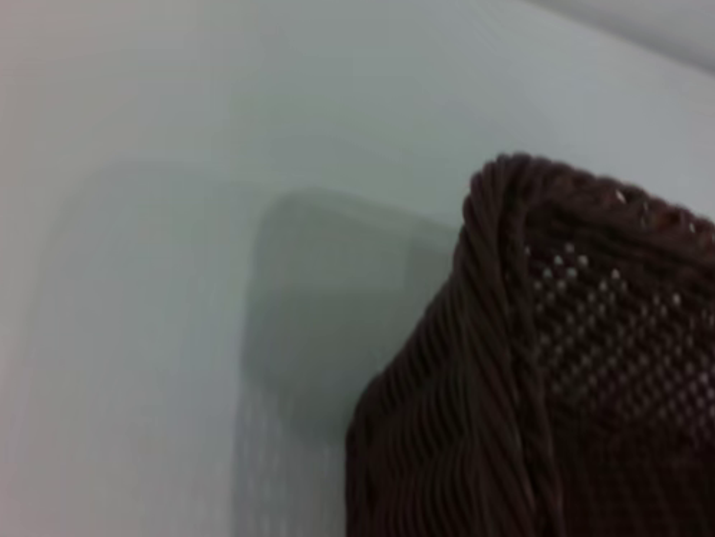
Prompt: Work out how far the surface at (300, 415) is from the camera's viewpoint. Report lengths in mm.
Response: It's about 308 millimetres away.

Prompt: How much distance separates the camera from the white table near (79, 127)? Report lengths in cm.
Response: Roughly 30.5 centimetres.

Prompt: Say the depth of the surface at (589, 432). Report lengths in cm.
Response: About 34.6 centimetres from the camera.

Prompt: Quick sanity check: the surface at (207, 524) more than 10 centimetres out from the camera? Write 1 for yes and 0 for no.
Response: 1

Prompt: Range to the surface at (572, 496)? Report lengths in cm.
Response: About 33.0 centimetres.

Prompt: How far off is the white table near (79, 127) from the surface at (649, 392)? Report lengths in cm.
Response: About 23.8 centimetres apart.

